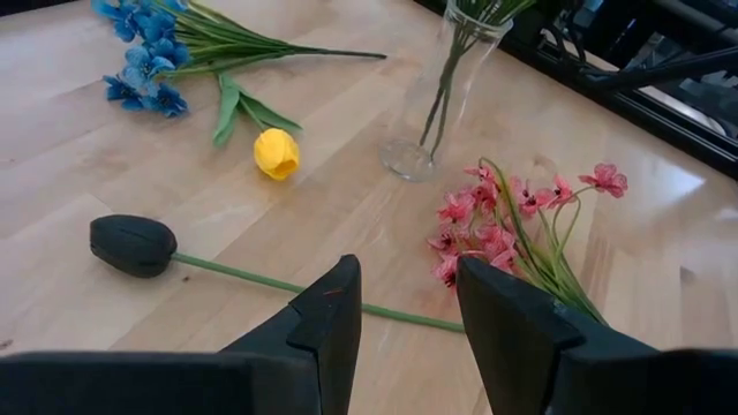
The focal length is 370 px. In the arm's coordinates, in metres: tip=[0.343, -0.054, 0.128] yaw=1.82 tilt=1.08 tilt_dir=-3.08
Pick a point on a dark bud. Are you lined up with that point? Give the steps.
Dark bud: pixel (132, 240)
Going straight down, the gripper lands at: (312, 396)
Error right in the image ≈ -0.113 m
Error up in the image ≈ 0.066 m
Image right, in the arm's axes = (cos(yaw), sin(yaw)) = (cos(1.82), sin(1.82)) = (-0.247, 0.969)
Image up, in the arm's axes = (-sin(yaw), cos(yaw)) = (-0.969, -0.247)
Move = error right × image right + error up × image up = -0.113 × (-0.247, 0.969) + 0.066 × (-0.969, -0.247) = (-0.036, -0.126) m
Target = tip + move = (0.343, -0.054) + (-0.036, -0.126) = (0.307, -0.180) m
Distance to move = √((-0.036)² + (-0.126)²) = 0.131 m
Lined up (within 0.02 m)? 0.131 ≥ 0.02, so no
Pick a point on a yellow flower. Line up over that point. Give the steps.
Yellow flower: pixel (275, 145)
Going straight down, the gripper lands at: (312, 396)
Error right in the image ≈ -0.051 m
Error up in the image ≈ 0.158 m
Image right, in the arm's axes = (cos(yaw), sin(yaw)) = (cos(1.82), sin(1.82)) = (-0.247, 0.969)
Image up, in the arm's axes = (-sin(yaw), cos(yaw)) = (-0.969, -0.247)
Move = error right × image right + error up × image up = -0.051 × (-0.247, 0.969) + 0.158 × (-0.969, -0.247) = (-0.141, -0.088) m
Target = tip + move = (0.343, -0.054) + (-0.141, -0.088) = (0.202, -0.142) m
Distance to move = √((-0.141)² + (-0.088)²) = 0.166 m
Lined up already (within 0.02 m)? 0.166 ≥ 0.02, so no
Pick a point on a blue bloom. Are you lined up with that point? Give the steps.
Blue bloom: pixel (121, 91)
Going straight down, the gripper lands at: (312, 396)
Error right in the image ≈ -0.179 m
Error up in the image ≈ 0.213 m
Image right, in the arm's axes = (cos(yaw), sin(yaw)) = (cos(1.82), sin(1.82)) = (-0.247, 0.969)
Image up, in the arm's axes = (-sin(yaw), cos(yaw)) = (-0.969, -0.247)
Move = error right × image right + error up × image up = -0.179 × (-0.247, 0.969) + 0.213 × (-0.969, -0.247) = (-0.162, -0.226) m
Target = tip + move = (0.343, -0.054) + (-0.162, -0.226) = (0.181, -0.280) m
Distance to move = √((-0.162)² + (-0.226)²) = 0.278 m
Lined up (within 0.02 m)? 0.278 ≥ 0.02, so no
